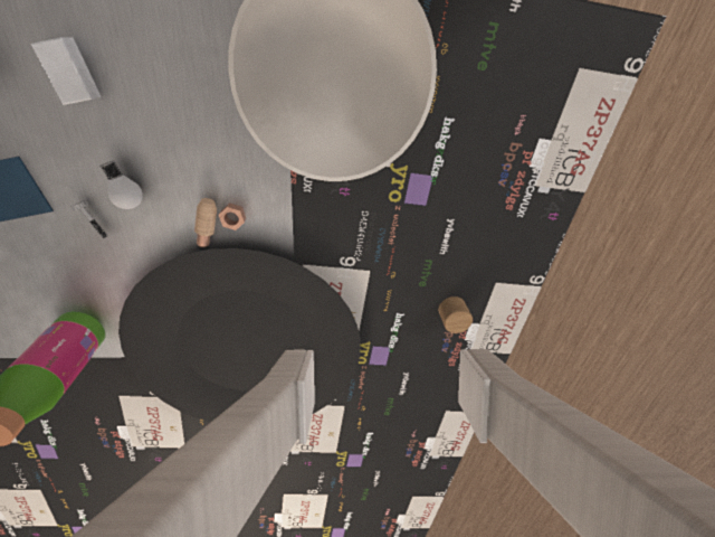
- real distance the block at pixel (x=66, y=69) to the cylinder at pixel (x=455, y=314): 37 cm
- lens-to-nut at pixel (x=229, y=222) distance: 34 cm
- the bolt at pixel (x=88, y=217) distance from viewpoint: 32 cm
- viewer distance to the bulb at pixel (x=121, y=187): 30 cm
